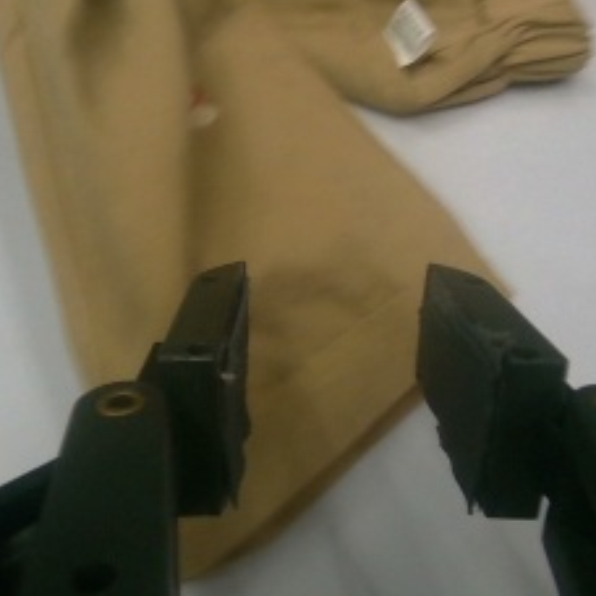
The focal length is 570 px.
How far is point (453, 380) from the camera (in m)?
0.086
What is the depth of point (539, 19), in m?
0.219
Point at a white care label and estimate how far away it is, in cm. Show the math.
Position in the image: (409, 32)
Edge pixels: (391, 43), (428, 19)
Size in the image = sqrt((428 - 391)^2 + (43 - 19)^2) = 44 px
Actual size ≈ 1.6 cm
Depth = focal length * actual size / size in the image = 570 * 1.6 / 44 = 20.7 cm
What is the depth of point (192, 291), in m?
0.095
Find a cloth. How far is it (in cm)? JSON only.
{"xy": [173, 139], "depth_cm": 14.8}
